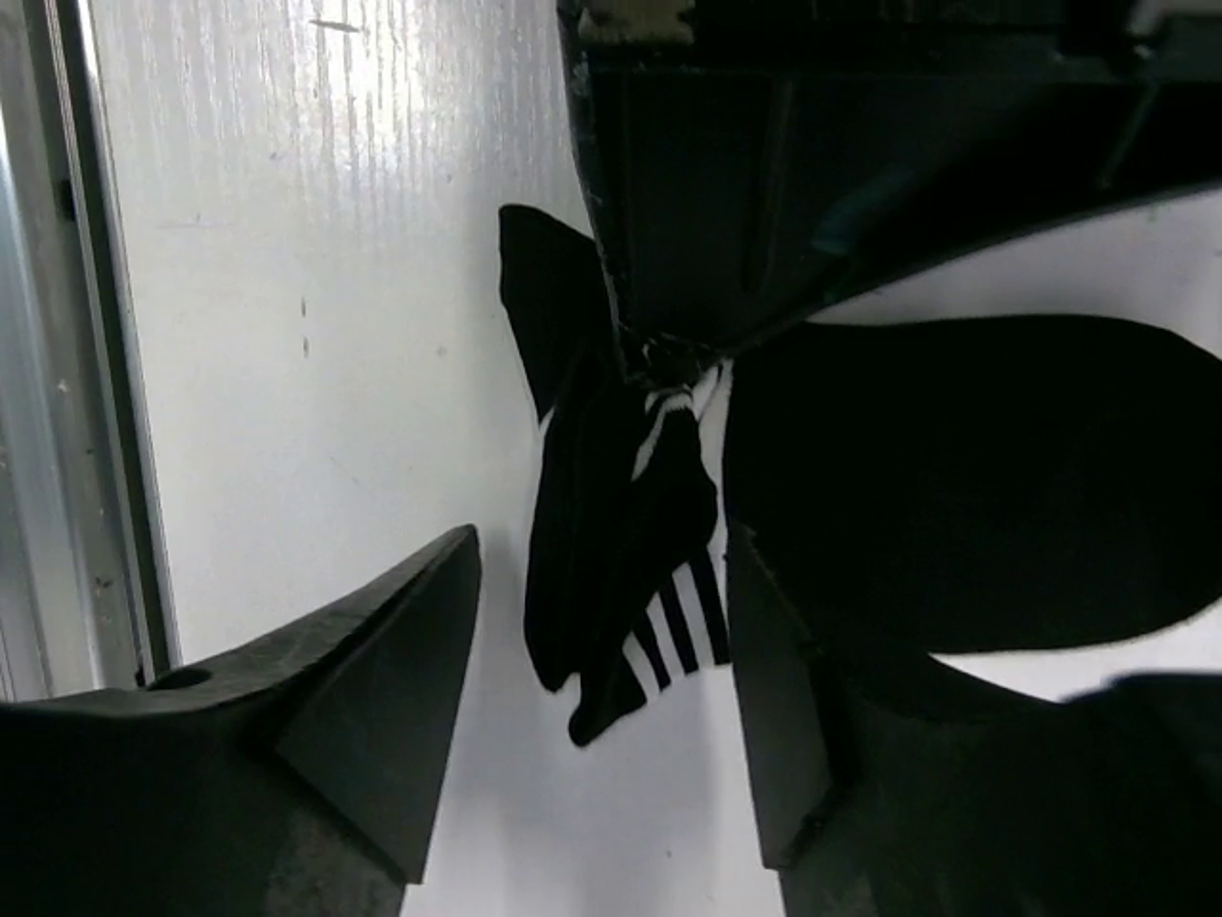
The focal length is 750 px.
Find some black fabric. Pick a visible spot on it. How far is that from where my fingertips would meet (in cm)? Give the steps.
Where the fingertips would meet: pixel (599, 548), depth ≈ 14.9 cm
Black fabric: pixel (965, 486), depth ≈ 16.4 cm
Ahead = object depth - fingertip depth = 16.4 - 14.9 = 1.5 cm
Right of the fingertips ≈ 7.9 cm
Down from the fingertips ≈ -1.2 cm
Total distance = sqrt(ahead^2 + right^2 + down^2) = sqrt(1.5^2 + 7.9^2 + (-1.2)^2) = 8.1 cm
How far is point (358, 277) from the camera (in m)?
0.152
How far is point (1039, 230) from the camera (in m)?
0.096
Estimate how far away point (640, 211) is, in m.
0.104
